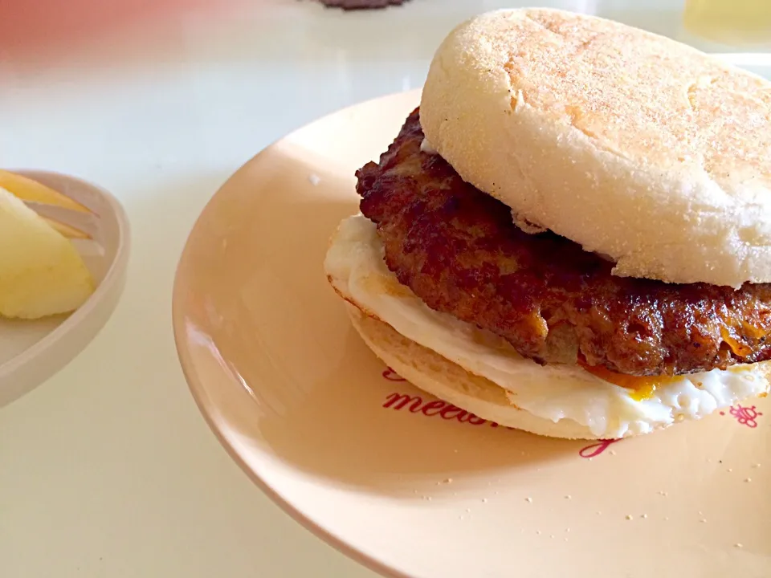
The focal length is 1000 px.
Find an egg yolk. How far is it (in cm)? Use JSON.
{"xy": [630, 381], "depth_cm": 22.6}
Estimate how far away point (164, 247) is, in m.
0.315
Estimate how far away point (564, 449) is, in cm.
23.6
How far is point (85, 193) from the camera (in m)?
0.310
